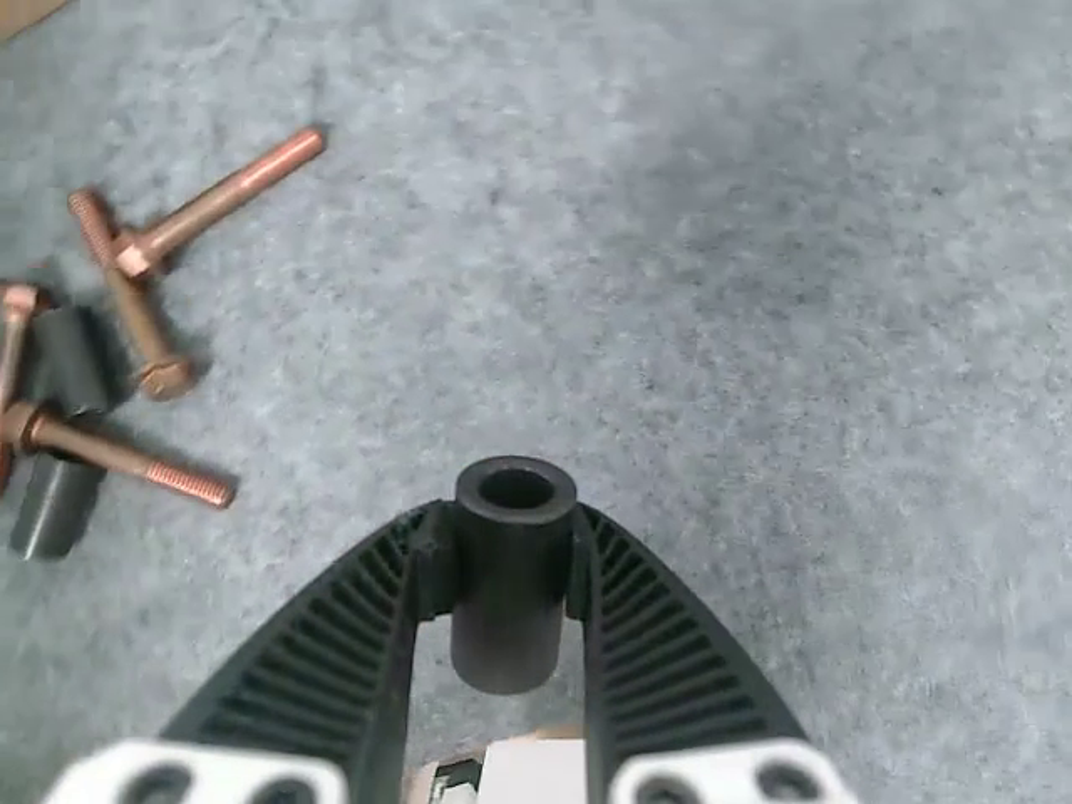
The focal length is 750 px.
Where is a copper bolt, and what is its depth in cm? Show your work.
Position in the image: (139, 250)
Edge pixels: (118, 263), (315, 131)
Size in the image = sqrt((315 - 118)^2 + (263 - 131)^2) = 237 px
True size ≈ 7.6 cm
Depth = focal length * true size / size in the image = 750 * 7.6 / 237 = 24.1 cm
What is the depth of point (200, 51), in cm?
25.4
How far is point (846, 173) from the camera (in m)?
0.251
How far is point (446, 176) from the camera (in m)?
0.254
